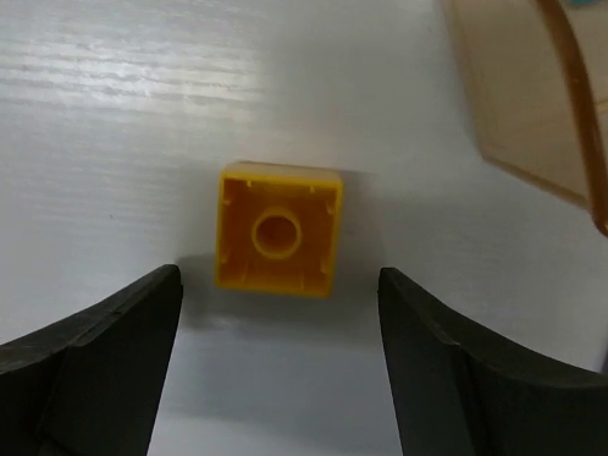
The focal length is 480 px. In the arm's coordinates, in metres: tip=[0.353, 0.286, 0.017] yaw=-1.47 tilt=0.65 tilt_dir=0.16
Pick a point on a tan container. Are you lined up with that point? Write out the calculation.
Tan container: at (571, 84)
Spot straight below the gripper: (277, 278)
Gap right in the image ≈ 0.054 m
Gap up in the image ≈ 0.055 m
Image right, in the arm's axes = (cos(yaw), sin(yaw)) = (cos(-1.47), sin(-1.47)) = (0.101, -0.995)
Image up, in the arm's axes = (-sin(yaw), cos(yaw)) = (0.995, 0.101)
Move = gap right × image right + gap up × image up = 0.054 × (0.101, -0.995) + 0.055 × (0.995, 0.101) = (0.060, -0.048) m
Goal = tip + move = (0.353, 0.286) + (0.060, -0.048) = (0.413, 0.238) m
Distance to move = √(0.060² + (-0.048)²) = 0.077 m
Lined up (within 0.02 m)? 0.077 ≥ 0.02, so no
